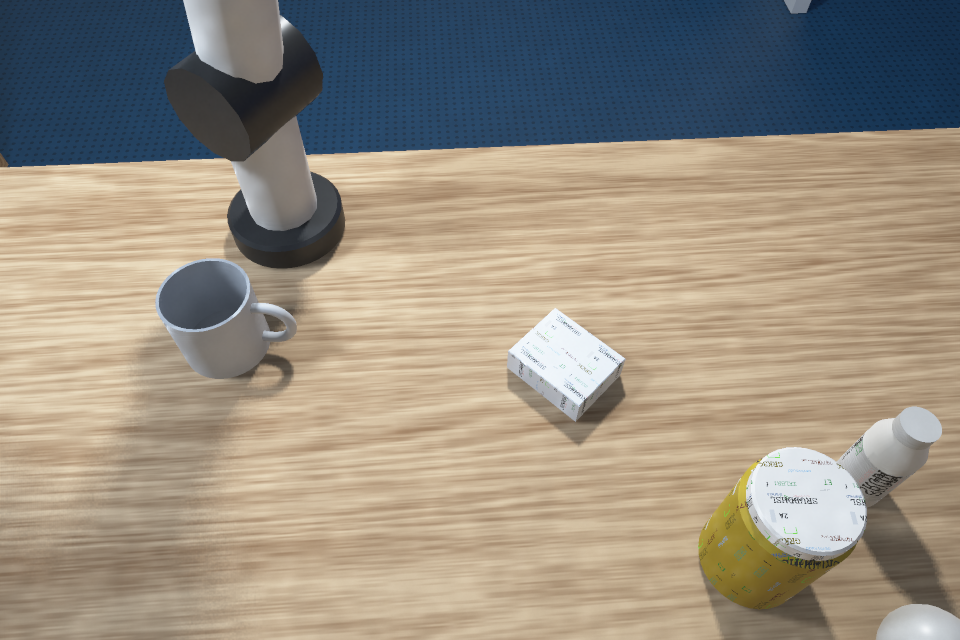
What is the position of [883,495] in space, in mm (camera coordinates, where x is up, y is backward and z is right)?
(-146, -599, 337)

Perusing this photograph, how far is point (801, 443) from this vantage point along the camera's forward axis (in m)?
0.655

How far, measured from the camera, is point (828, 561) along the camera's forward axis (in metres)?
0.476

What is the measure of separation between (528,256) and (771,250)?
267 millimetres

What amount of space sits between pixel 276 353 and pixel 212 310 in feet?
0.276

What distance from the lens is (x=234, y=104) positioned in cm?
59.1

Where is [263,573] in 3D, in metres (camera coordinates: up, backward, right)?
(-0.207, -0.585, -0.177)

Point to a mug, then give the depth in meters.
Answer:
(209, 305), 0.718 meters

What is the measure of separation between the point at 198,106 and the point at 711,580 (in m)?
0.581

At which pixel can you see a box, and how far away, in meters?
(565, 363), 0.666 meters

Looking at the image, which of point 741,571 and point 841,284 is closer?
point 741,571

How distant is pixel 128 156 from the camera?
1784 millimetres

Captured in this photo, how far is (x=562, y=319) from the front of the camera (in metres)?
0.695

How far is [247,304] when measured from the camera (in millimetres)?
646

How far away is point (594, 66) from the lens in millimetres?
2004

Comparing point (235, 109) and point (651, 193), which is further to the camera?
point (651, 193)

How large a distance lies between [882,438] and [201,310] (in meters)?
0.620

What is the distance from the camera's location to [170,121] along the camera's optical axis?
1860 mm

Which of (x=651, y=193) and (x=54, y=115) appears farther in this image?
(x=54, y=115)
